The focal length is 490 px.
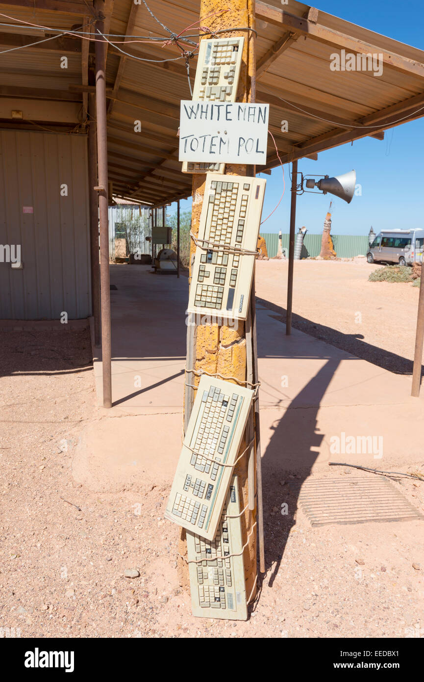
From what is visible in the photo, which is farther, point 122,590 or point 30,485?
point 30,485

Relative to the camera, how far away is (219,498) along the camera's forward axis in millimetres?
2205

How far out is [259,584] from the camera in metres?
2.57

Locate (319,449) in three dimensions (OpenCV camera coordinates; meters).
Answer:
(0.89, 0.90, 4.06)

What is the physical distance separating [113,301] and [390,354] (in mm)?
5863

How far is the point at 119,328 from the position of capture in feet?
25.2

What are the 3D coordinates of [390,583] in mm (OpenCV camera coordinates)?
(957, 1296, 2611)

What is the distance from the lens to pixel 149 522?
3.08 metres

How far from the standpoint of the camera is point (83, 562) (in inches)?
106

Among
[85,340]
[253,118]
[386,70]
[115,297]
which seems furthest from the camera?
[115,297]

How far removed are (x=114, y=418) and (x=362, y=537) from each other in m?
2.21

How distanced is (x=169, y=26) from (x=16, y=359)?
4.19m

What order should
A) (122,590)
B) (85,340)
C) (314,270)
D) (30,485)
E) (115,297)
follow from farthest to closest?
(314,270) → (115,297) → (85,340) → (30,485) → (122,590)

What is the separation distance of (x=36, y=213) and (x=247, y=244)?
681cm

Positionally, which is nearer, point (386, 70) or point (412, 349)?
point (386, 70)

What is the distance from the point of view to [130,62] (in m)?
5.56

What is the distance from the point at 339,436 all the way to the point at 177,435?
1.41m

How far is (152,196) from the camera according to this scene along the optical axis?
720 inches

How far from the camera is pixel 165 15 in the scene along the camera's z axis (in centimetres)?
443

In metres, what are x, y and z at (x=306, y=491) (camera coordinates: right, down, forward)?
(0.68, 1.09, 3.53)

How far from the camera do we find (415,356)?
516 centimetres

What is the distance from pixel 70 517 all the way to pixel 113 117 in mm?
6715

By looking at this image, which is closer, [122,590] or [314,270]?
[122,590]
